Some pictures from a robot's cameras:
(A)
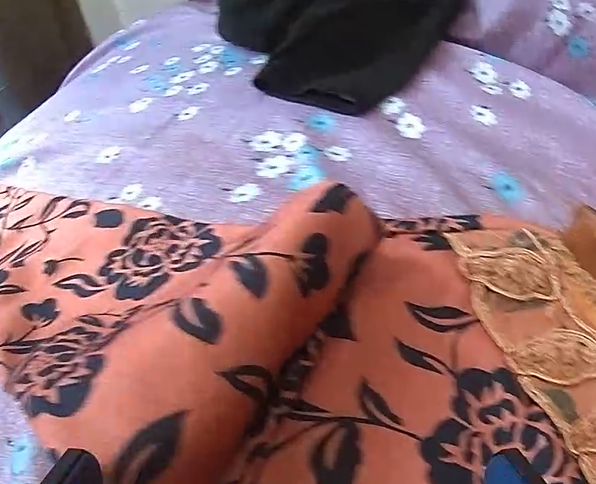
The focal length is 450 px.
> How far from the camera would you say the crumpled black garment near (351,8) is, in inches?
About 15.0 inches.
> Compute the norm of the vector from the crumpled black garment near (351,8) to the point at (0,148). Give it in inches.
About 16.0 inches.
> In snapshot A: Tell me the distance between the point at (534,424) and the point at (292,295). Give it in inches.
About 4.4 inches.
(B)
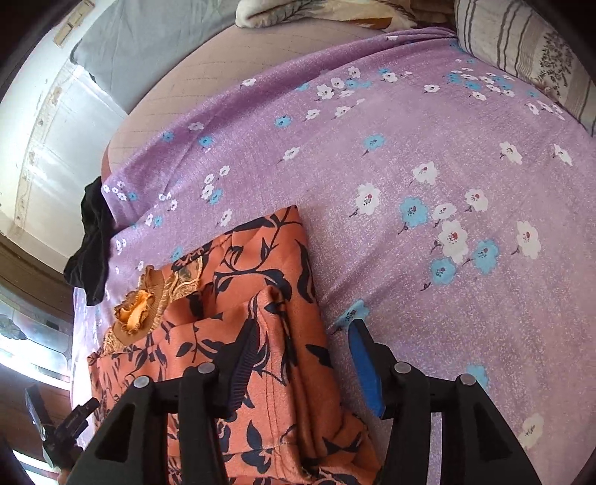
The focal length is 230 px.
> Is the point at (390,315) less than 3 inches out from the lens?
No.
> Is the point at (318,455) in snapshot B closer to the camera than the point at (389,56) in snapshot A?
Yes.
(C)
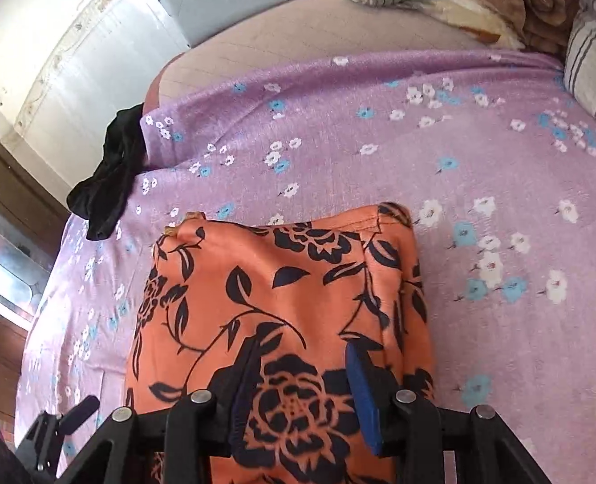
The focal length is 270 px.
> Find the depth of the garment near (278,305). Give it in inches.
About 6.3 inches.
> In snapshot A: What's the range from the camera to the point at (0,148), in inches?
About 17.3 inches.
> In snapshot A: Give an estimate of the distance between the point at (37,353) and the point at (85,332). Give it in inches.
About 1.1 inches.
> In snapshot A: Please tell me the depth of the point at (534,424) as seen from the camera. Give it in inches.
About 6.0 inches.
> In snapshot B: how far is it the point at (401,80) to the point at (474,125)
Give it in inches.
About 5.6 inches.
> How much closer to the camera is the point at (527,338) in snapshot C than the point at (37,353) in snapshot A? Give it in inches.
2.7 inches.
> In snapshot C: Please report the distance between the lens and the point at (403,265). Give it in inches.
About 6.3 inches.
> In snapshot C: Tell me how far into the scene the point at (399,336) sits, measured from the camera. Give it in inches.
About 5.2 inches.
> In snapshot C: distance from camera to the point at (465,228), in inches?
About 7.6 inches.
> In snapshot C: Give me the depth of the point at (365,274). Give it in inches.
About 6.2 inches.
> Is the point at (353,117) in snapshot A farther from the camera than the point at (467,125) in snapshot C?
Yes.
